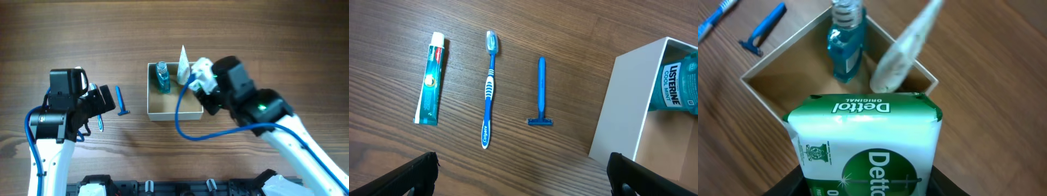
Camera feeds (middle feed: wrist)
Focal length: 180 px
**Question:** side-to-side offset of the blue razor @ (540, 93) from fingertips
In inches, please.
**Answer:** right: 1.1 in

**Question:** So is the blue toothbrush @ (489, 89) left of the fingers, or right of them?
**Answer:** left

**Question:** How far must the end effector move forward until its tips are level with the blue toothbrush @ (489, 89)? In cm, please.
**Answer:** ~18.9 cm

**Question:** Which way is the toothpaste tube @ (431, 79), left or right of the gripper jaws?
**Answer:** left

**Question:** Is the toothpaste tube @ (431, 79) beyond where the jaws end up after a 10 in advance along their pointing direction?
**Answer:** no

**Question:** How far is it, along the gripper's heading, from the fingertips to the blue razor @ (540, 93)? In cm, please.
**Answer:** ~19.4 cm

